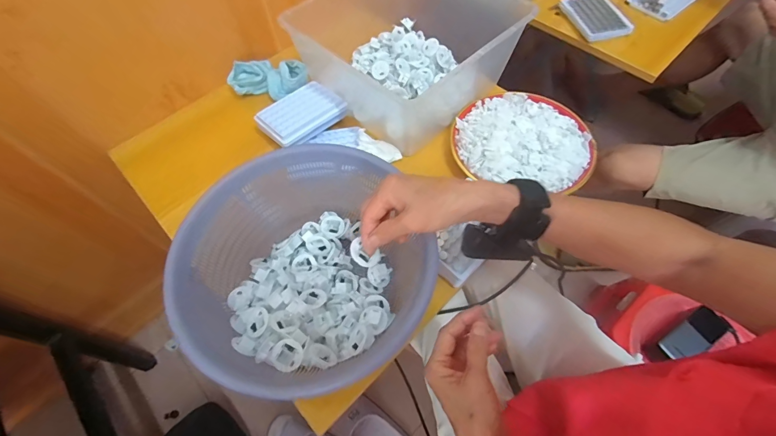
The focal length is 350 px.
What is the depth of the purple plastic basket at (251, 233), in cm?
43.3
